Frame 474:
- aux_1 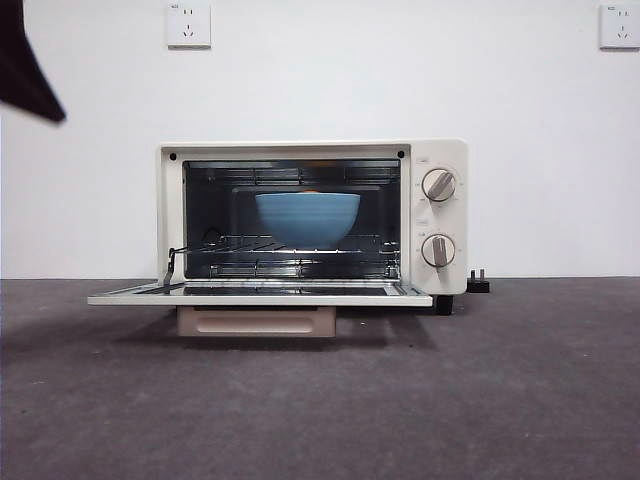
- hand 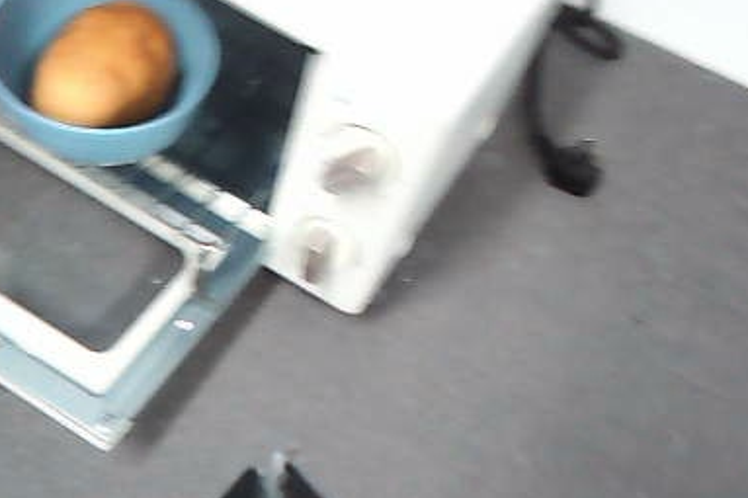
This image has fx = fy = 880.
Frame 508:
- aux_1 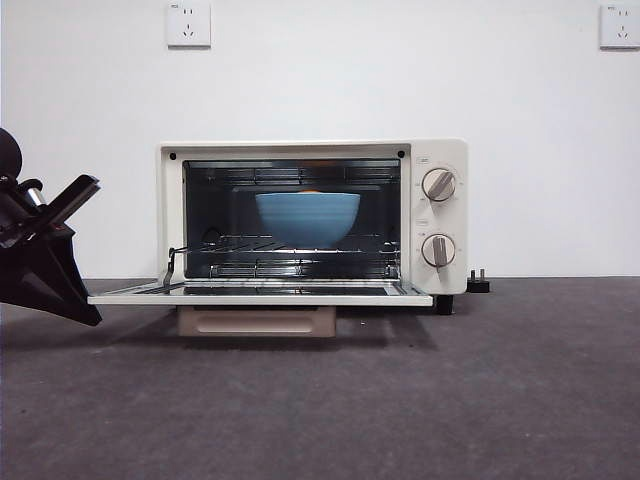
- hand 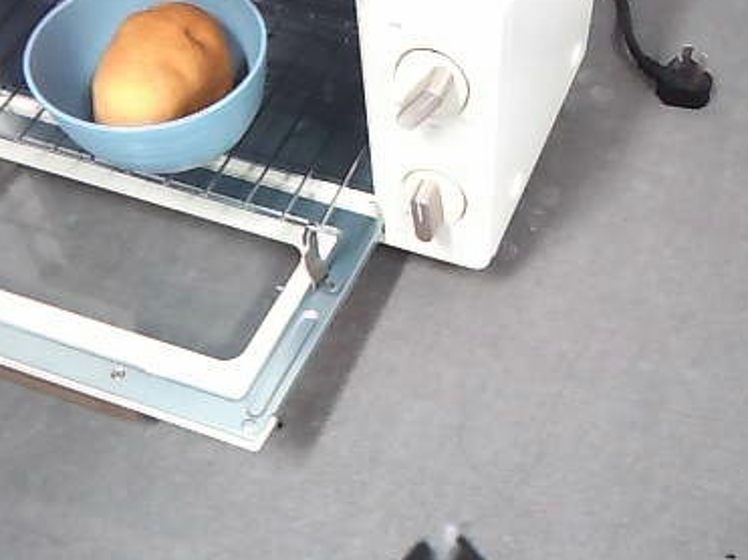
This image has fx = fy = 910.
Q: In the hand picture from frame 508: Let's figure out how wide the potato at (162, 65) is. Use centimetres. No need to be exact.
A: Roughly 7 centimetres.
